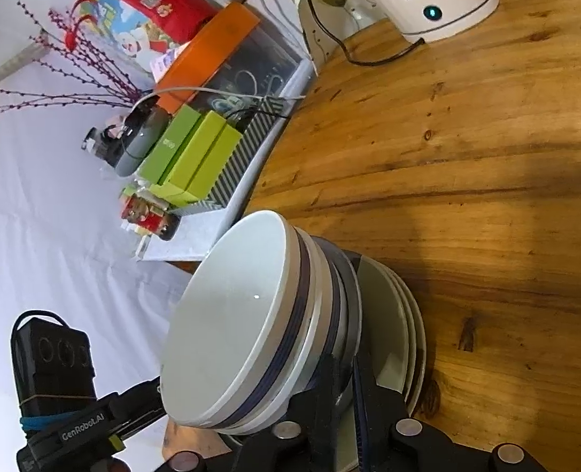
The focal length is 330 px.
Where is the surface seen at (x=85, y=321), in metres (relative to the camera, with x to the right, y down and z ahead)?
(-0.734, 0.267, 0.965)

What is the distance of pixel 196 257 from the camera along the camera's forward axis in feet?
1.799

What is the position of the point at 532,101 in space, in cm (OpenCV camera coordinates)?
(16.9, -10.6, 17.7)

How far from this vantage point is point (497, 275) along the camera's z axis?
149mm

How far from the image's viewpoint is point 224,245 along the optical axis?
18.1 cm

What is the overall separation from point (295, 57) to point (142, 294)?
0.914 metres

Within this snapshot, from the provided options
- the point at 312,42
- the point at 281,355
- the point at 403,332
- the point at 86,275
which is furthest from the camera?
the point at 86,275

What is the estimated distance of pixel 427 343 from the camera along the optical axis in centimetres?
16.3

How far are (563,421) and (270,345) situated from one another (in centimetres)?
13.1

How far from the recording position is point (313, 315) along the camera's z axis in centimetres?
12.0

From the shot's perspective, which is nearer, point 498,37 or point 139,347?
point 498,37

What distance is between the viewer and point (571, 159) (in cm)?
13.8

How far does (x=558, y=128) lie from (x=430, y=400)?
0.190 meters

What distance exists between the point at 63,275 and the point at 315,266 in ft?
3.741

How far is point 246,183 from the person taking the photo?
538 millimetres

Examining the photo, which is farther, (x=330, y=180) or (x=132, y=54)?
(x=132, y=54)

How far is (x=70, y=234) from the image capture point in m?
0.957

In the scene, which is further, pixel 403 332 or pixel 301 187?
pixel 301 187

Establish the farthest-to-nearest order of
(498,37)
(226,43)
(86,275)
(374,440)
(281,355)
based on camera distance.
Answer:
(86,275) → (226,43) → (498,37) → (281,355) → (374,440)

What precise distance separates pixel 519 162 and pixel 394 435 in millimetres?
184

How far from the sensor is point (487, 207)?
173 mm

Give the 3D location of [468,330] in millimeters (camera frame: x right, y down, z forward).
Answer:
(92, 48, 148)

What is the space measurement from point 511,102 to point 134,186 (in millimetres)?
952
